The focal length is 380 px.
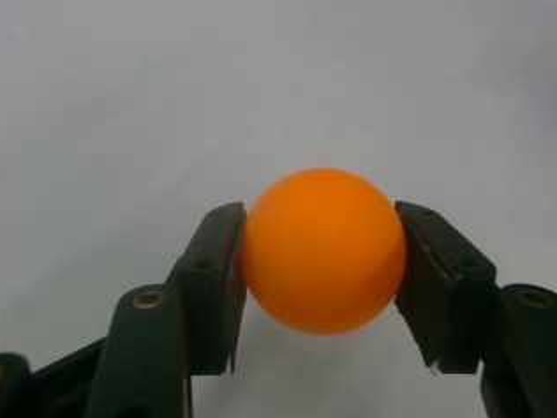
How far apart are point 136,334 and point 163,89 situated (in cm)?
15.4

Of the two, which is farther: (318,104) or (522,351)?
(318,104)

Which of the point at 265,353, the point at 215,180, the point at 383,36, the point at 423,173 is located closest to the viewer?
the point at 265,353

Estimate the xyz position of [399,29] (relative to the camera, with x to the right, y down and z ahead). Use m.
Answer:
(0.080, -0.119, 0.251)

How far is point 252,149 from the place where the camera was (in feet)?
0.600

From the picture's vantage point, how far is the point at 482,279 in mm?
65

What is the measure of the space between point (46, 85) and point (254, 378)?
0.157 metres

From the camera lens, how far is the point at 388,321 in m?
0.158

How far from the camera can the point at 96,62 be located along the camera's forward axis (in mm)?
186

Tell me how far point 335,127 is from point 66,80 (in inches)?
5.19

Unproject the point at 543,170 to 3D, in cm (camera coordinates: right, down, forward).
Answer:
(15.5, -2.3, 22.0)

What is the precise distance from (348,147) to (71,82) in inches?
5.35

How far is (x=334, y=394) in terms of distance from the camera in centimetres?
14.1

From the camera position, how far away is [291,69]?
21.2cm

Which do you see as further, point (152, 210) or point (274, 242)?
point (152, 210)

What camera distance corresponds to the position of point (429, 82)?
0.233 metres

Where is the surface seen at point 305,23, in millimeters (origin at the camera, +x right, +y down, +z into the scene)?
(17, -113, 233)

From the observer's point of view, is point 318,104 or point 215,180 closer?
point 215,180

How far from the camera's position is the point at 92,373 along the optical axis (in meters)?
0.065

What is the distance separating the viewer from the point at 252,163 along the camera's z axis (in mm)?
179

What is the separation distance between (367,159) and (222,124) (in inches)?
2.93

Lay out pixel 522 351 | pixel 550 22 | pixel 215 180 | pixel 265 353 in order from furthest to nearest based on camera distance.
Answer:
pixel 550 22, pixel 215 180, pixel 265 353, pixel 522 351

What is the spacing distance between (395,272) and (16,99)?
6.94 inches
